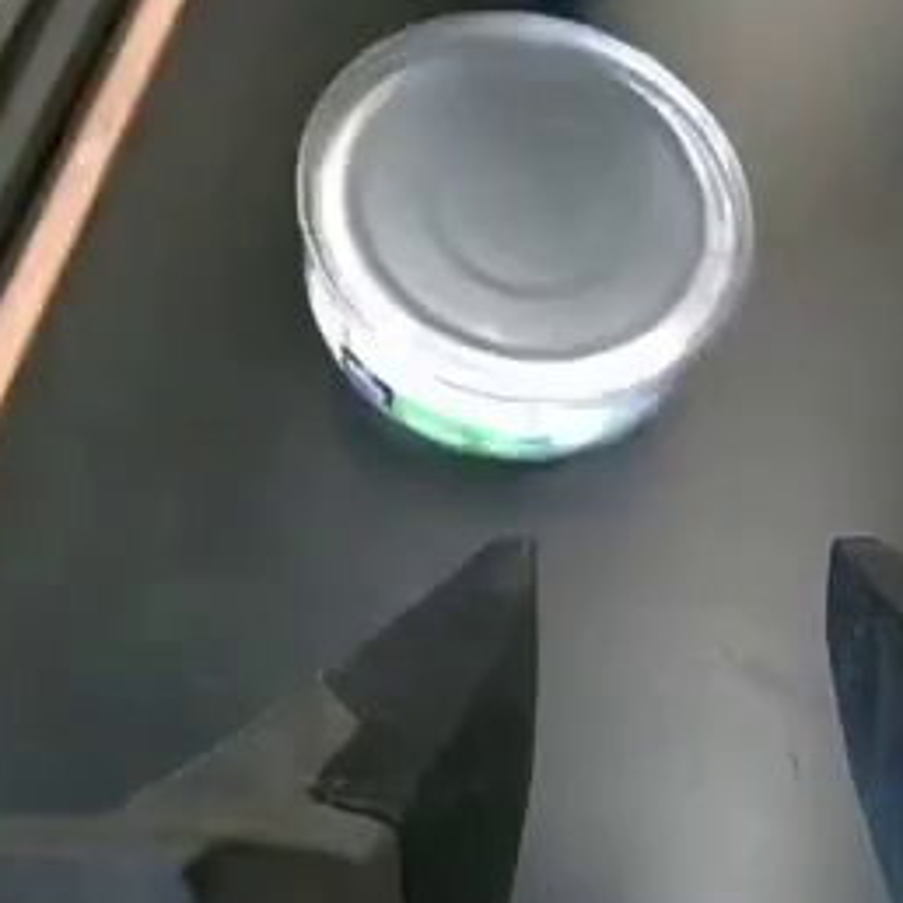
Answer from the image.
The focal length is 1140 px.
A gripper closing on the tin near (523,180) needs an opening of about 3.2 inches.
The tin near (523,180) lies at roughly 8.1 inches from the camera.
